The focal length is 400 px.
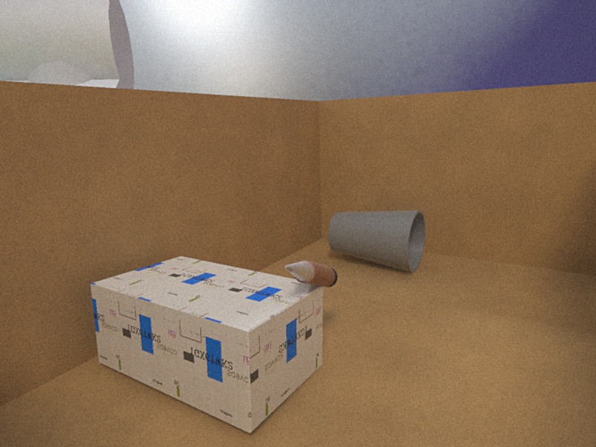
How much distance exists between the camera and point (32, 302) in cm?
28.8

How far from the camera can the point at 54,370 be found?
306 millimetres

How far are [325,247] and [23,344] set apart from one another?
1.328 feet

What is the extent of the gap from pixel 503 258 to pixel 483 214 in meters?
0.063

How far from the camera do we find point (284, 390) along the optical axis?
0.877ft

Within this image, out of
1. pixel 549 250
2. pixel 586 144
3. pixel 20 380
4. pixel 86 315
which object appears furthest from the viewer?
pixel 549 250

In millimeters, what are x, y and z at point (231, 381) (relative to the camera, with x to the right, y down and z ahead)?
(-40, 95, 240)

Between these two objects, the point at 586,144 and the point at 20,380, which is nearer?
the point at 20,380

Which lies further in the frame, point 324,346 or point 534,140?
point 534,140

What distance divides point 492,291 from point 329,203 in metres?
0.278

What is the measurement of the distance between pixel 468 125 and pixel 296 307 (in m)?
0.367

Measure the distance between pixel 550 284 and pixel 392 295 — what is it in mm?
181

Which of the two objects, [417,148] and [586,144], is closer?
[586,144]

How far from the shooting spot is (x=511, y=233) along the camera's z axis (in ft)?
1.661

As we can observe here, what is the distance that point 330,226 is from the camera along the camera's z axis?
526 mm

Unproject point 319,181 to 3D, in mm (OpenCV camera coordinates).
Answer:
(34, -67, 633)

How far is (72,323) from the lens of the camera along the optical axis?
0.315m

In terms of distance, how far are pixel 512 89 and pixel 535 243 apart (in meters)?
0.190

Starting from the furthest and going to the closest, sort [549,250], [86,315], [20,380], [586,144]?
[549,250] > [586,144] > [86,315] > [20,380]

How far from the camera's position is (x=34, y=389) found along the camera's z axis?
11.61 inches

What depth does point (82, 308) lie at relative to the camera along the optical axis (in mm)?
321

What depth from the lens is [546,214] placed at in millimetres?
481

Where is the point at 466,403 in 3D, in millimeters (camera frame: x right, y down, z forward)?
(112, 119, 265)
